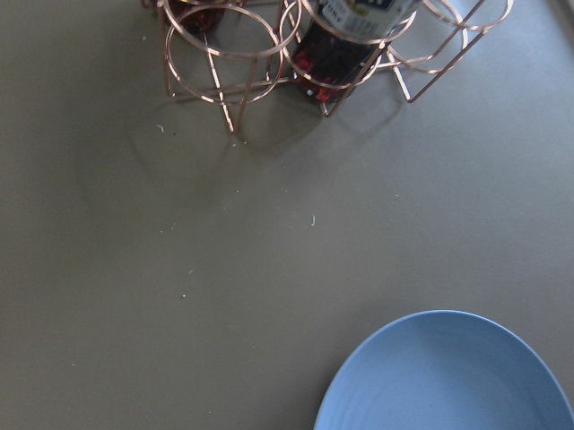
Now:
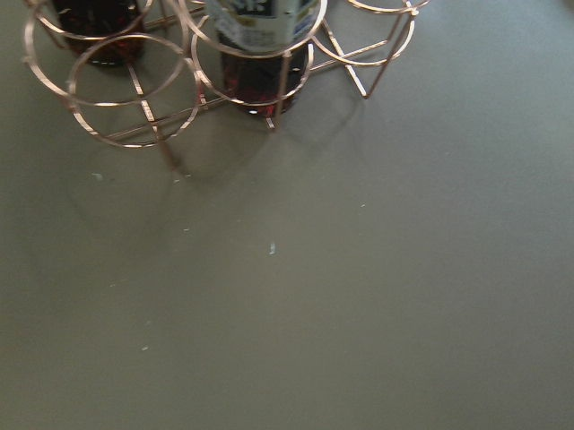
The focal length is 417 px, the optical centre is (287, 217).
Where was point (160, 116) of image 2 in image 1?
[225, 85]
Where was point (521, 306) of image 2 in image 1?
[523, 305]
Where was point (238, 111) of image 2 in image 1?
[298, 93]
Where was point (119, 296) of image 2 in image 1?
[170, 242]
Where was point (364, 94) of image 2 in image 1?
[408, 98]
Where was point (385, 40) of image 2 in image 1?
[431, 55]
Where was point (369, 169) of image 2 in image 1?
[406, 165]
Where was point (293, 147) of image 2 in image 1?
[342, 134]
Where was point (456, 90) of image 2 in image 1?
[484, 110]
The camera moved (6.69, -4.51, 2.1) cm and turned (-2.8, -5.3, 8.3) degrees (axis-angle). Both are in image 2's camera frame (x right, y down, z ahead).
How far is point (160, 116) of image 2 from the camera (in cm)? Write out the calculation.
Same point in image 1: (225, 85)
Lens distortion: small
Corrected for the turn = (225, 85) rotated by (2.8, 5.3, -8.3) degrees = (243, 72)
Disparity in x = 243 - 160 = 83 px
Pixels from centre = 243 - 287 = -44 px
Depth = (focal length * move right - pixels from centre * move ahead) / disparity = (417 * 6.69 - (-44) * 2.1) / 83 = (2789.73 - (-92.4)) / 83 = 2882.13 / 83 = 34.7 cm
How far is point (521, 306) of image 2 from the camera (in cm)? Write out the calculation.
Same point in image 1: (523, 305)
Lens distortion: small
Corrected for the turn = (523, 305) rotated by (2.8, 5.3, -8.3) degrees = (584, 249)
Disparity in x = 584 - 521 = 63 px
Pixels from centre = 584 - 287 = 297 px
Depth = (focal length * move right - pixels from centre * move ahead) / disparity = (417 * 6.69 - 297 * 2.1) / 63 = (2789.73 - 623.7) / 63 = 2166.03 / 63 = 34.4 cm
